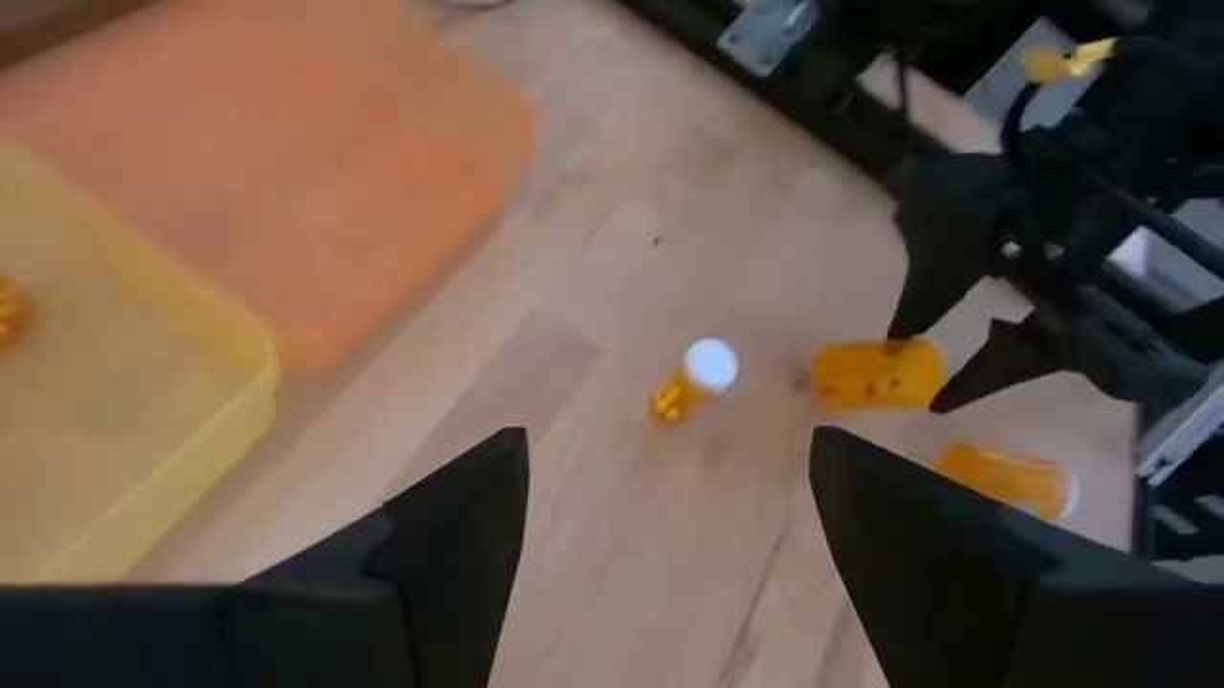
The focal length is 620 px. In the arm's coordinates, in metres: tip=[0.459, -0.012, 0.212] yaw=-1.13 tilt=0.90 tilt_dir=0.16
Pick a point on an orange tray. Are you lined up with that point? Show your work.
Orange tray: pixel (291, 136)
Spot straight below the gripper: (488, 602)
Error right in the picture ≈ -0.141 m
Error up in the picture ≈ 0.248 m
Picture right, in the arm's axes = (cos(yaw), sin(yaw)) = (cos(-1.13), sin(-1.13)) = (0.427, -0.904)
Picture up, in the arm's axes = (-sin(yaw), cos(yaw)) = (0.904, 0.427)
Move = error right × picture right + error up × picture up = -0.141 × (0.427, -0.904) + 0.248 × (0.904, 0.427) = (0.164, 0.233) m
New position = tip + move = (0.459, -0.012) + (0.164, 0.233) = (0.623, 0.221) m
Distance to move = √(0.164² + 0.233²) = 0.285 m
Lined up (within 0.02 m)? 0.285 ≥ 0.02, so no
